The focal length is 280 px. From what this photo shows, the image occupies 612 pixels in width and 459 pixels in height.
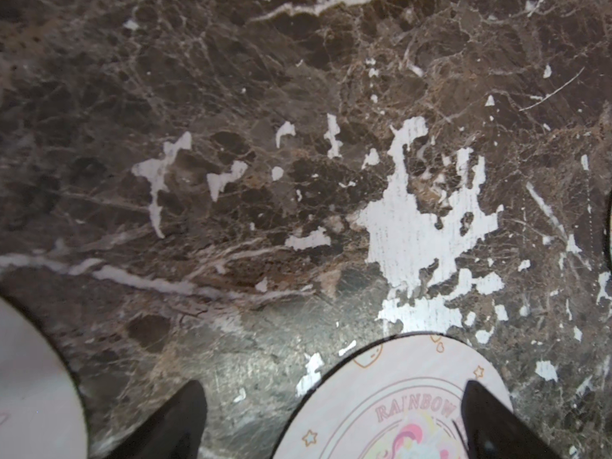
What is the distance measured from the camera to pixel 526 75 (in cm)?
16.9

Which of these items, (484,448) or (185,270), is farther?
(185,270)

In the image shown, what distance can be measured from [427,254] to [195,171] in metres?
0.130

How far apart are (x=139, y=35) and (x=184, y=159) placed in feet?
0.158

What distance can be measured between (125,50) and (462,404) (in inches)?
6.99

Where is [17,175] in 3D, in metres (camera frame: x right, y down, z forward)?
(-0.108, -0.019, 0.119)

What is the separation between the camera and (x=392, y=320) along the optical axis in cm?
16.1

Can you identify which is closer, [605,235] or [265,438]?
[265,438]

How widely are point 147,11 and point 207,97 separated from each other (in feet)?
0.120

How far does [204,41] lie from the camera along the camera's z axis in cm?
12.9

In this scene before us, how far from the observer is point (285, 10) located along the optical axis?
0.443 ft

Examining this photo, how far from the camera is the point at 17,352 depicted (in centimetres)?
12.1

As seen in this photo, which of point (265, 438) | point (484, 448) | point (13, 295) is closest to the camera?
point (484, 448)

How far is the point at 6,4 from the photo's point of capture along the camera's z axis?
11.4cm

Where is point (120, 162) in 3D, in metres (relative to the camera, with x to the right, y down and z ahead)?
(-0.075, -0.026, 0.126)

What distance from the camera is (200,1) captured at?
12.8 centimetres

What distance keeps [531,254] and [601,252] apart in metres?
0.076

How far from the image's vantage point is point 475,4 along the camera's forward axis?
0.157 metres

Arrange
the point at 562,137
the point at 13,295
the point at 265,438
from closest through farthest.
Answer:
1. the point at 13,295
2. the point at 265,438
3. the point at 562,137

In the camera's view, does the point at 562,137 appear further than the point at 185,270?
Yes

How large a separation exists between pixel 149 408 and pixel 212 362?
1.24 inches

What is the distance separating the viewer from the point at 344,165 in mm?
147

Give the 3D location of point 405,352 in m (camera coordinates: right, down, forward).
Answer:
(0.060, 0.068, 0.163)
